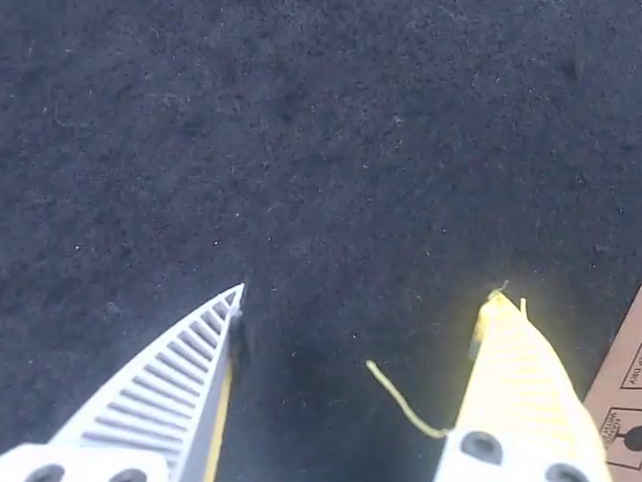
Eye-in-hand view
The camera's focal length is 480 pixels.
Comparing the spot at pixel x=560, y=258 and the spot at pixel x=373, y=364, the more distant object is the spot at pixel x=560, y=258.
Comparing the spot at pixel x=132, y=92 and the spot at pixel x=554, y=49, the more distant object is the spot at pixel x=554, y=49.
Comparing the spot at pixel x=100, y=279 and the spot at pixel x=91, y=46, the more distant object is the spot at pixel x=91, y=46.
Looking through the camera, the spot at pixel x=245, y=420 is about 17 centimeters away.
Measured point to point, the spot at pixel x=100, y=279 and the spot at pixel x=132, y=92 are 8 centimeters apart.
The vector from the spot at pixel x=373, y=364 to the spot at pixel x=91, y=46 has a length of 17 centimeters.
